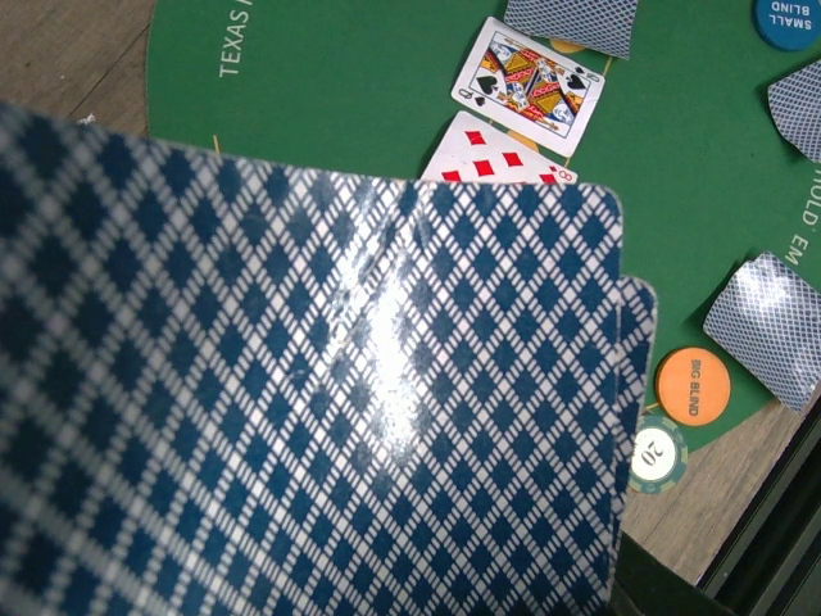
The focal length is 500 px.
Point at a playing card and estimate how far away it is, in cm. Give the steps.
Position in the image: (517, 82)
Endpoints: (469, 57), (589, 118)
Apparent size = sqrt((589 - 469)**2 + (118 - 57)**2) = 135 px
Real size ~ 8.4 cm
Depth = focal length * real size / apparent size = 500 * 8.4 / 135 = 31.1 cm
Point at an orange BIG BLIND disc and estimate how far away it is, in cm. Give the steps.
Position in the image: (694, 379)
Endpoints: (693, 348), (693, 425)
Apparent size = 425 - 348 = 77 px
Real size ~ 4.8 cm
Depth = focal length * real size / apparent size = 500 * 4.8 / 77 = 31.2 cm
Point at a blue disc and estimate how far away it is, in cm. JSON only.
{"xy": [788, 25], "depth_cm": 33.4}
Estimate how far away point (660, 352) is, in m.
0.314
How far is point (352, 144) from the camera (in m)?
0.302
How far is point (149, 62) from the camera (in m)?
0.293
